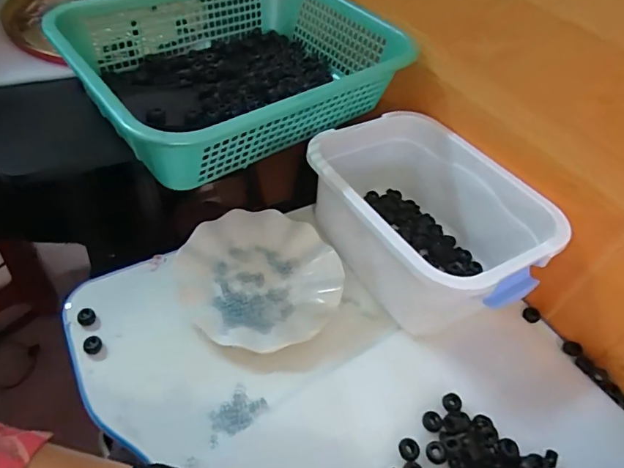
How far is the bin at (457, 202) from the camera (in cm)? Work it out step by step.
Edges: (309, 142), (523, 298)
Actual span: about 30.7 cm
Span in pixels = sqrt((523 - 309)^2 + (298 - 142)^2) = 265 px
Focal length: about 460 px
Distance from the camera = focal length * actual span / span in pixels = 460 * 30.7 / 265 = 53.3 cm
